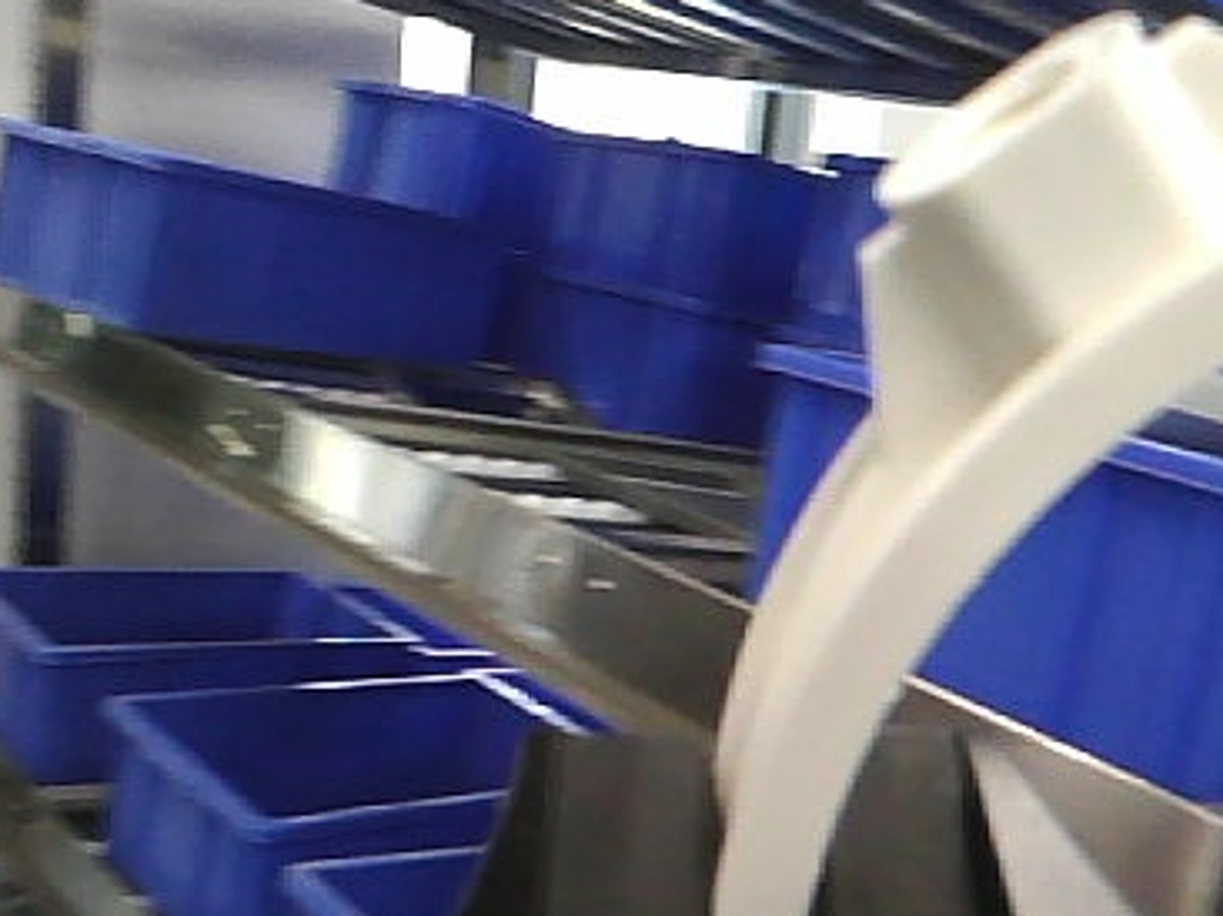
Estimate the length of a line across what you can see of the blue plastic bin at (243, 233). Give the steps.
Physical size: about 20.1 cm
Edge pixels: (219, 341), (257, 175)
Apparent size = sqrt((257 - 219)^2 + (341 - 175)^2) = 170 px
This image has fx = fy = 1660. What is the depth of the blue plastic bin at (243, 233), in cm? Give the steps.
Distance = focal length * physical size / apparent size = 1660 * 20.1 / 170 = 196.3 cm
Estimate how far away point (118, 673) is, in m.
2.245
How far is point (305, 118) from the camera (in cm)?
249.0
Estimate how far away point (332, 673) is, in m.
2.423
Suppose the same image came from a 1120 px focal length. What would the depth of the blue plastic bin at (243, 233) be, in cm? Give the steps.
Distance = focal length * physical size / apparent size = 1120 * 20.1 / 170 = 132.4 cm
